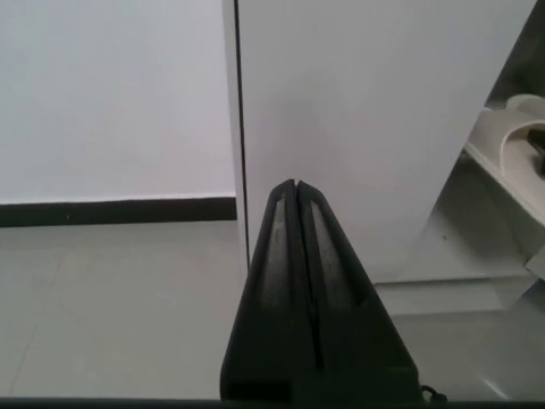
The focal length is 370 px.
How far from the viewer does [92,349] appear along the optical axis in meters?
0.618

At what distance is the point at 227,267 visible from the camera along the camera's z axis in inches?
28.65

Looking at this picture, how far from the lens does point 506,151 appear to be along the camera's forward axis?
42.0 cm

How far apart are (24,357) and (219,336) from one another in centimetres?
33.0

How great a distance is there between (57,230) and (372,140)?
27.22 inches

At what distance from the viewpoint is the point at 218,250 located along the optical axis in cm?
75.0

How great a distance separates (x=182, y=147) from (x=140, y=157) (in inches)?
3.16

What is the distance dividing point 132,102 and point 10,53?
178 millimetres

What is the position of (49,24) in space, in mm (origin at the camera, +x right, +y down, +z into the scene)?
(-311, -251, 505)

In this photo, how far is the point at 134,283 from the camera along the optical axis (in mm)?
698

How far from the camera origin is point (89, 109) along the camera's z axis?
0.592 m

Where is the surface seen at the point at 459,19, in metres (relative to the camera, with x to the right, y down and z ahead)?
(0.145, -0.143, 0.289)

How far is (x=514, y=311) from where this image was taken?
706 millimetres

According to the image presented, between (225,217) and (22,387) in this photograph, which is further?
(225,217)

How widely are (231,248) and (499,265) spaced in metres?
0.480

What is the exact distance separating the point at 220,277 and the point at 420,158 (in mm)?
453

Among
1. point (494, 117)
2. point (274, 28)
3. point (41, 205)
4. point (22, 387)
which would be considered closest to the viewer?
point (274, 28)

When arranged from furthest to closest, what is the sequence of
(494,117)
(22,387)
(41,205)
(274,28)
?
(41,205) → (22,387) → (494,117) → (274,28)

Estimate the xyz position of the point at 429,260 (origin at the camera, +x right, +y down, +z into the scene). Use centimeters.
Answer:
(25.2, 9.1, 59.6)

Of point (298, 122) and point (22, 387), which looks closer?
point (298, 122)

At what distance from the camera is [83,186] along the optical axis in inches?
27.43

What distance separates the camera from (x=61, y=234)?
75.8cm

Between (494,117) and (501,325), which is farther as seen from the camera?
(501,325)
